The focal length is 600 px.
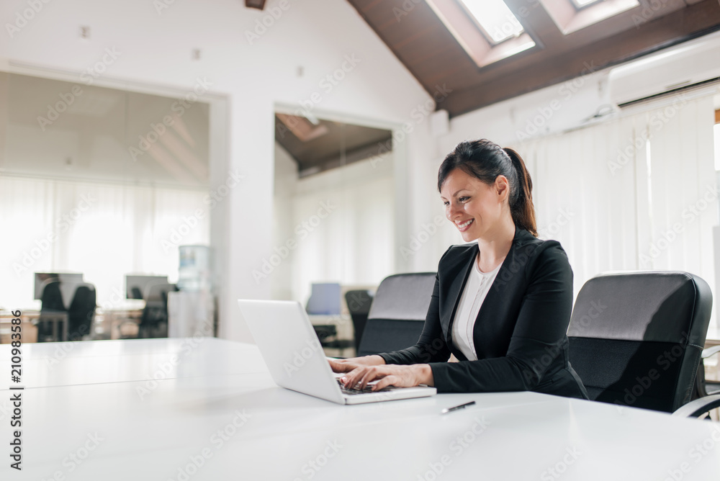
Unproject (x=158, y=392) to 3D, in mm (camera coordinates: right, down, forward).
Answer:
(-426, 321, 1262)

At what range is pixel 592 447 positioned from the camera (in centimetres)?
81

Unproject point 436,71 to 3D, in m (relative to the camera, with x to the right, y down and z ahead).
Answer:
(0.76, -1.67, 5.88)

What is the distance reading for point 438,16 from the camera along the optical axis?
527cm

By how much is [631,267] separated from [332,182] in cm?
277

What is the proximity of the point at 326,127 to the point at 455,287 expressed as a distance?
163 inches

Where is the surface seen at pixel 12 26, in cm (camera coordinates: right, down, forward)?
(-248, -153, 426)

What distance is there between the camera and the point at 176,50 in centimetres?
484

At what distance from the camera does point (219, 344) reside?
2436 millimetres

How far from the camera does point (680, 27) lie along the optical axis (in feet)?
13.4

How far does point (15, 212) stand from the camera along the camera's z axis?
4.26m

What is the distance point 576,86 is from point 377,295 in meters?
3.19

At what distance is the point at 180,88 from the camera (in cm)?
486

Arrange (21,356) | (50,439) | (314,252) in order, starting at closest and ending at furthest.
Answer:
1. (50,439)
2. (21,356)
3. (314,252)

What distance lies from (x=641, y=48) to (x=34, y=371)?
4353 millimetres

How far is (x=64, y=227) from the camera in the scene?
14.4ft

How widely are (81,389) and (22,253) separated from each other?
11.4ft

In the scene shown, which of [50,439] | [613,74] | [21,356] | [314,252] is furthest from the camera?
[314,252]

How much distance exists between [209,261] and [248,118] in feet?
4.14

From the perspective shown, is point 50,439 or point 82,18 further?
point 82,18

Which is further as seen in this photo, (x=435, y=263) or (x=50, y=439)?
(x=435, y=263)

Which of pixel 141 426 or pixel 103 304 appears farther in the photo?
pixel 103 304

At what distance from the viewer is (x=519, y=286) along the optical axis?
1500mm
